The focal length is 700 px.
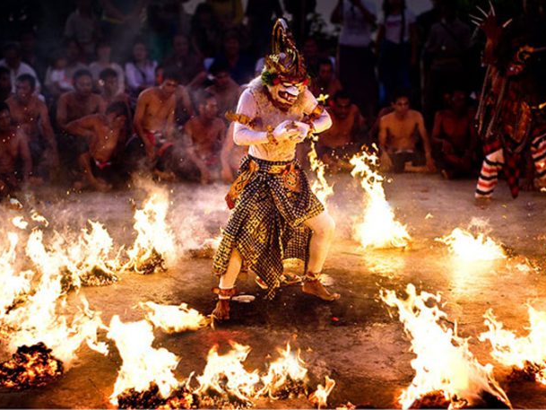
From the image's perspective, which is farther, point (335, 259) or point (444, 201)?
point (444, 201)

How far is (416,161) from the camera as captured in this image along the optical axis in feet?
36.3

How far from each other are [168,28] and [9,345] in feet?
28.8

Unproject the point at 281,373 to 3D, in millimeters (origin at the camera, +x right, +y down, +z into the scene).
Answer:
(48, 1013, 4219)

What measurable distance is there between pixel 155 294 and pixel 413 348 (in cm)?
222

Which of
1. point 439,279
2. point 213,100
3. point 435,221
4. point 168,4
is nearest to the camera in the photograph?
point 439,279

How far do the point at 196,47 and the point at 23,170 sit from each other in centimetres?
396

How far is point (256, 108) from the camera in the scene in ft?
16.6

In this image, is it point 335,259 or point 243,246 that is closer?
point 243,246

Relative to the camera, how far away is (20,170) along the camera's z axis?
9796 mm

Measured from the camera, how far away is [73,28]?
1228 cm

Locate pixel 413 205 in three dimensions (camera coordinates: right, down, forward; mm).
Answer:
(1760, 11, 8786)

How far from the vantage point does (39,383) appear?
417 centimetres

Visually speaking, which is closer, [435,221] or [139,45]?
[435,221]

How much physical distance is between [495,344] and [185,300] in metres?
2.37

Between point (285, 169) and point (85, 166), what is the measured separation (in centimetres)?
546

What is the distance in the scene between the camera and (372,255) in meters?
6.82

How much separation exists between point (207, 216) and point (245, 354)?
3817 millimetres

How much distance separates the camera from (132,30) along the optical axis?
12.7 metres

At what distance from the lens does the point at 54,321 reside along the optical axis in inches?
198

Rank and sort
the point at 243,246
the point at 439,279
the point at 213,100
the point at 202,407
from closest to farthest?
the point at 202,407 < the point at 243,246 < the point at 439,279 < the point at 213,100

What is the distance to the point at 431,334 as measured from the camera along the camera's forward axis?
13.8ft

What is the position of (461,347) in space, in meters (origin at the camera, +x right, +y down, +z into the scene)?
(1.11, 0.84, 4.14)
